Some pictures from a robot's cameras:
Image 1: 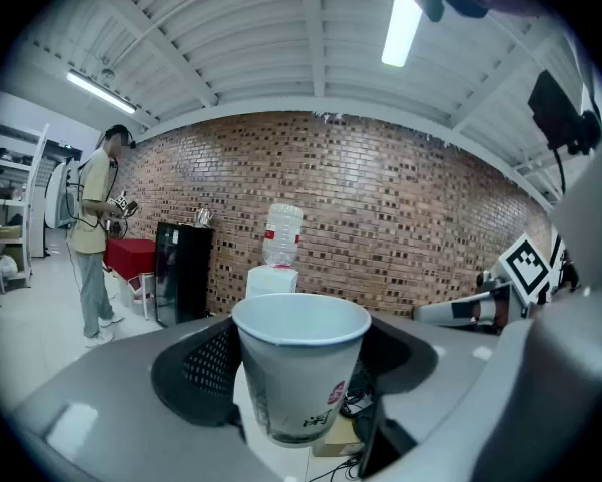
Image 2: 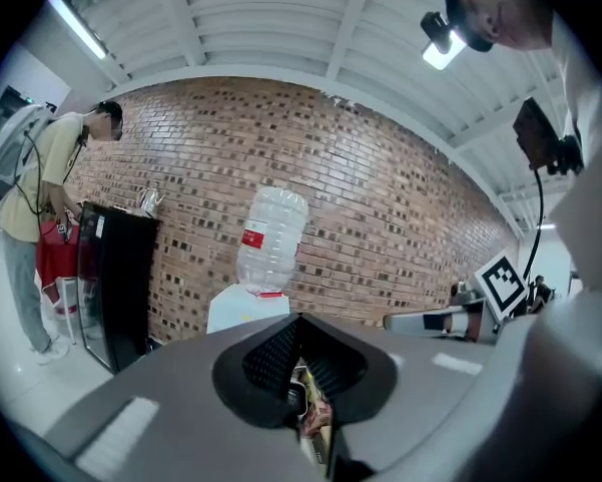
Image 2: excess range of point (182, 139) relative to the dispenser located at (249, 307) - 1 foot
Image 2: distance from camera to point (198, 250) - 3 feet
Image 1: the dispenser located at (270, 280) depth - 3 feet
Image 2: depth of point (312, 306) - 3 feet
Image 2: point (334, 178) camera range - 3 feet
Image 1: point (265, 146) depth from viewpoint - 5 feet
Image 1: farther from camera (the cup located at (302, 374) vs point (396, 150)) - point (396, 150)
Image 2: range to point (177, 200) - 3 feet
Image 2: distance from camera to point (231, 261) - 3 feet
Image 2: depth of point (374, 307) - 3 feet
